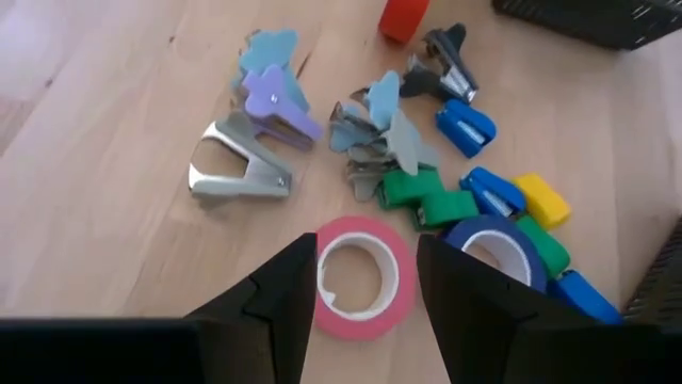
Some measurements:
Q: Which side edge, left or right, would the blue tape roll @ <501, 248> leave the frame through if it took the shortest horizontal path out?
A: Right
Q: From the camera's view, which of the two is not the rightmost: the pink tape roll @ <360, 322> or the blue tape roll @ <501, 248>?
A: The pink tape roll
